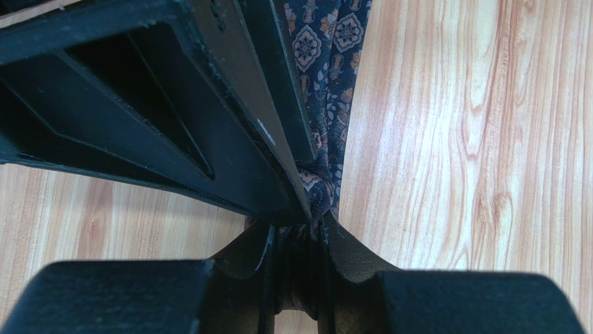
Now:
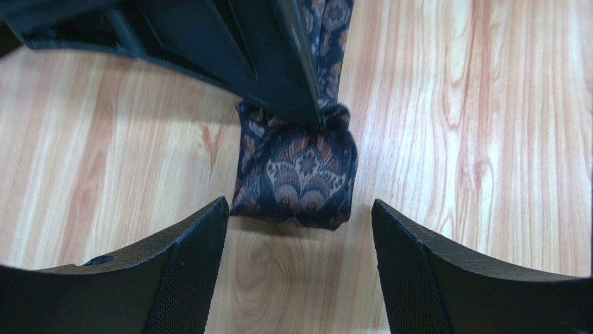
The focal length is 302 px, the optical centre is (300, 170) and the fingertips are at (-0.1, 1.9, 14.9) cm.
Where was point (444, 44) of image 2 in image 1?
[466, 65]
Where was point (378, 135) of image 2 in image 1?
[392, 166]
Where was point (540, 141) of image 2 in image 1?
[565, 172]
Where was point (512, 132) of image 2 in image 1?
[535, 163]
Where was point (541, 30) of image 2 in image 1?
[574, 48]
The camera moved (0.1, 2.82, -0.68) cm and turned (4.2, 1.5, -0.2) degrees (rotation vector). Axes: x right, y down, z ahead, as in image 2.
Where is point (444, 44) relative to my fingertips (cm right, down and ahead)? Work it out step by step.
In image 1: (466, 65)
Lens distortion: small
Corrected for the turn = (466, 65) rotated by (-4.2, -1.5, 0.2) degrees = (453, 91)
Shift in y = 91 − 44 = 47 px
Pixels from centre = 91 − 170 = -79 px
Depth = (focal length × move down − pixels from centre × move ahead) ÷ shift = (302 × 2.82 − (-79) × (-0.68)) ÷ 47 = (851.64 − 53.72) ÷ 47 = 797.92 ÷ 47 = 17.0 cm
Right of the camera = (x − centre x) × depth ÷ focal length = (444 − 300) × 17.0 ÷ 302 = 8.1 cm
Down from the camera = (y − centre y) × depth ÷ focal length = (44 − 170) × 17.0 ÷ 302 = -7.1 cm
From the fingertips = (right, down, depth) − fingertips = (8.1, -7.1, 17.0) − (-0.1, 1.9, 14.9) = (8.2, -9.0, 2.1) cm
Between the fingers? no
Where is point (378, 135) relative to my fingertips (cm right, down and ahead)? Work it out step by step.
In image 1: (392, 166)
Lens distortion: small
Corrected for the turn = (392, 166) rotated by (-4.2, -1.5, 0.2) degrees = (384, 188)
Shift in y = 188 − 135 = 53 px
Pixels from centre = 188 − 170 = 18 px
Depth = (focal length × move down − pixels from centre × move ahead) ÷ shift = (302 × 2.82 − 18 × (-0.68)) ÷ 53 = (851.64 − (-12.24)) ÷ 53 = 863.88 ÷ 53 = 16.3 cm
Right of the camera = (x − centre x) × depth ÷ focal length = (378 − 300) × 16.3 ÷ 302 = 4.2 cm
Down from the camera = (y − centre y) × depth ÷ focal length = (135 − 170) × 16.3 ÷ 302 = -1.9 cm
From the fingertips = (right, down, depth) − fingertips = (4.2, -1.9, 16.3) − (-0.1, 1.9, 14.9) = (4.3, -3.8, 1.4) cm
Between the fingers? no
